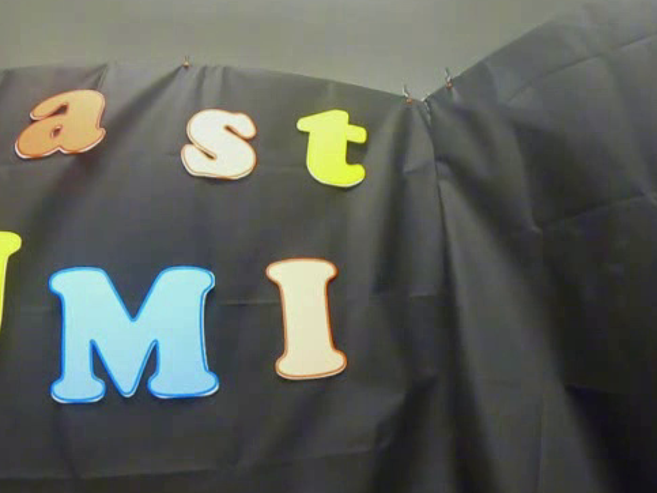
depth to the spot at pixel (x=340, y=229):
110.4 centimeters
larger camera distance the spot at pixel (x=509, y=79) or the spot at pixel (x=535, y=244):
The spot at pixel (x=509, y=79)
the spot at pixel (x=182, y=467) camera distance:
73.3 centimeters
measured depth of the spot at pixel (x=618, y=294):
68.5 centimeters
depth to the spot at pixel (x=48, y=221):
84.4 centimeters
